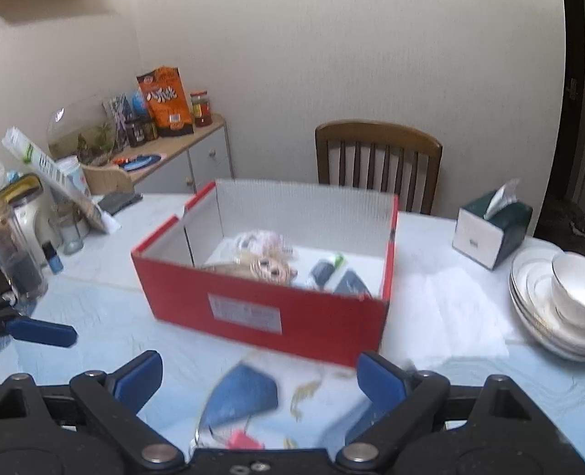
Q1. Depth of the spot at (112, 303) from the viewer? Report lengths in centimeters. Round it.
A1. It's about 44cm away.

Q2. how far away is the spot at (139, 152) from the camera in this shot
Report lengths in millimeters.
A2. About 1020mm from the camera.

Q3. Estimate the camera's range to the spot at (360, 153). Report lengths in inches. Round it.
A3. 48in, roughly.

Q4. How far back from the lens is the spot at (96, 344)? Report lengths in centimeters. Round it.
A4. Close to 38cm.

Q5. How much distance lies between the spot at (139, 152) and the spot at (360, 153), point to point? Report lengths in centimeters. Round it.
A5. Looks like 77cm.

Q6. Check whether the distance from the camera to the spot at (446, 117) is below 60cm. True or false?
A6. false

